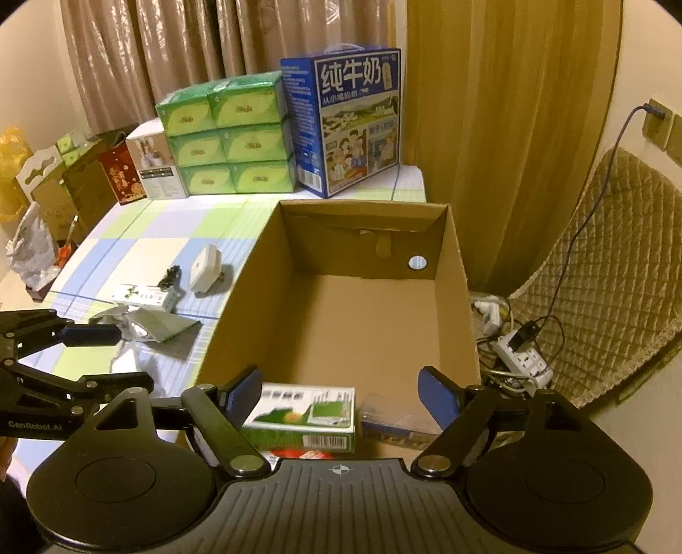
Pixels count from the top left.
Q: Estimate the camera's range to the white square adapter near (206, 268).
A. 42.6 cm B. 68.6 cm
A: A.
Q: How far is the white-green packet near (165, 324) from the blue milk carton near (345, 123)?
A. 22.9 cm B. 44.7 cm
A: B.
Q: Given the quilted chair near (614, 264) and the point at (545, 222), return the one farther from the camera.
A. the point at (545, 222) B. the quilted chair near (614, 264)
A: A.
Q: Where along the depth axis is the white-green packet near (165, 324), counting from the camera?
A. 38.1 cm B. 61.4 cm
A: A.
